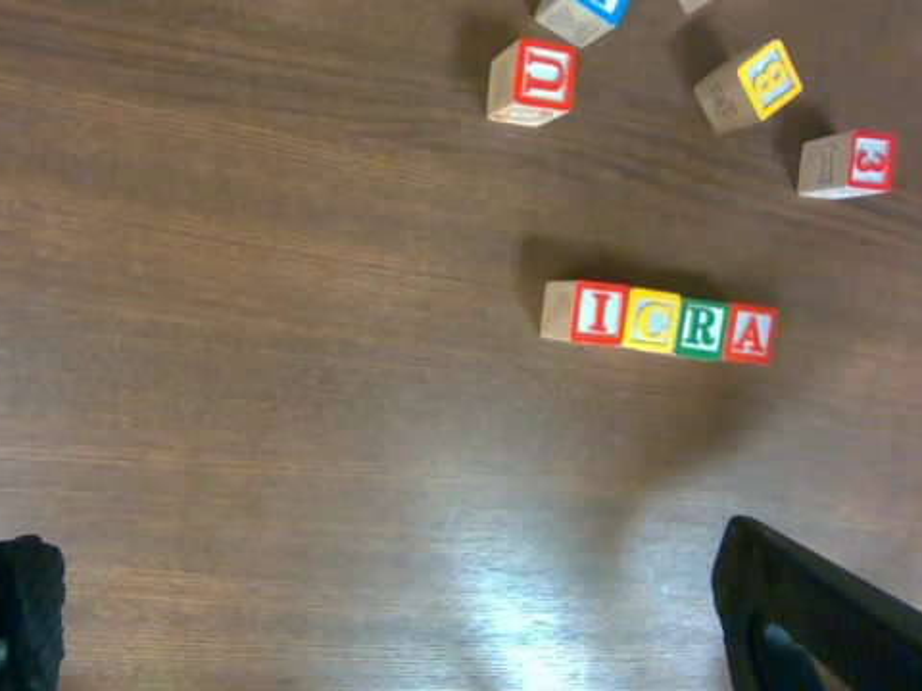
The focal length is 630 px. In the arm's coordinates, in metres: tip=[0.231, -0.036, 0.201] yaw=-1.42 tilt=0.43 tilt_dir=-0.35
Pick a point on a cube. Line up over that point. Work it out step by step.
Cube: pixel (849, 162)
Spot straight below the gripper: (272, 381)
Error right in the image ≈ 0.303 m
Error up in the image ≈ 0.116 m
Image right, in the arm's axes = (cos(yaw), sin(yaw)) = (cos(-1.42), sin(-1.42)) = (0.150, -0.989)
Image up, in the arm's axes = (-sin(yaw), cos(yaw)) = (0.989, 0.150)
Move = error right × image right + error up × image up = 0.303 × (0.150, -0.989) + 0.116 × (0.989, 0.150) = (0.160, -0.282) m
Goal = tip + move = (0.231, -0.036) + (0.160, -0.282) = (0.391, -0.318) m
Distance to move = √(0.160² + (-0.282)²) = 0.324 m
Lined up already (within 0.02 m)? 0.324 ≥ 0.02, so no
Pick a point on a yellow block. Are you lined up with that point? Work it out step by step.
Yellow block: pixel (652, 325)
Spot straight below the gripper: (272, 381)
Error right in the image ≈ 0.188 m
Error up in the image ≈ 0.029 m
Image right, in the arm's axes = (cos(yaw), sin(yaw)) = (cos(-1.42), sin(-1.42)) = (0.150, -0.989)
Image up, in the arm's axes = (-sin(yaw), cos(yaw)) = (0.989, 0.150)
Move = error right × image right + error up × image up = 0.188 × (0.150, -0.989) + 0.029 × (0.989, 0.150) = (0.057, -0.182) m
Goal = tip + move = (0.231, -0.036) + (0.057, -0.182) = (0.288, -0.218) m
Distance to move = √(0.057² + (-0.182)²) = 0.191 m
Lined up (within 0.02 m)? 0.191 ≥ 0.02, so no
